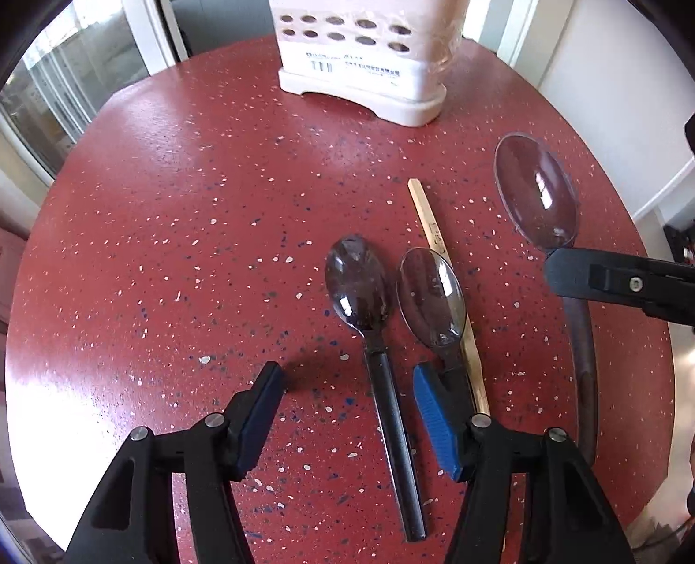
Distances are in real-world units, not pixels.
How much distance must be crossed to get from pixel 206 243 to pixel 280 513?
0.503ft

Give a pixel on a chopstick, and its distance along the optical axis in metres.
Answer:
(427, 217), 0.147 metres

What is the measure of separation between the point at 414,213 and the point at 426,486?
0.148 m

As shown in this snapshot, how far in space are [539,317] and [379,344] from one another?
0.321 ft

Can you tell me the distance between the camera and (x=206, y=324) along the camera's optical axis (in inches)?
5.05

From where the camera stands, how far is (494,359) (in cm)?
12.1

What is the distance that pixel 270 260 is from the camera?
142 millimetres

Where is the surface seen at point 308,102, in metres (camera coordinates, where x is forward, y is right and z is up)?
(0.200, -0.035, 0.158)

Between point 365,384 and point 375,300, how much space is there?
39 millimetres

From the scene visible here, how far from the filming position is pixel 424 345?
0.405ft

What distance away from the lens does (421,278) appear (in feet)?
0.426

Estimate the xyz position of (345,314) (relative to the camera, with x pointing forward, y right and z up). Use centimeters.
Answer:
(12.5, -0.1, -1.5)

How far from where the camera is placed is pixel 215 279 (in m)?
0.138

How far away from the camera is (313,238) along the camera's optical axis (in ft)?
0.480

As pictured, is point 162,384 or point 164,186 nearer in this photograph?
point 162,384

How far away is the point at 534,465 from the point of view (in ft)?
0.180

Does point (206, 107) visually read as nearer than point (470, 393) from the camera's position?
No

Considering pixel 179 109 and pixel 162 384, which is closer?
pixel 162 384
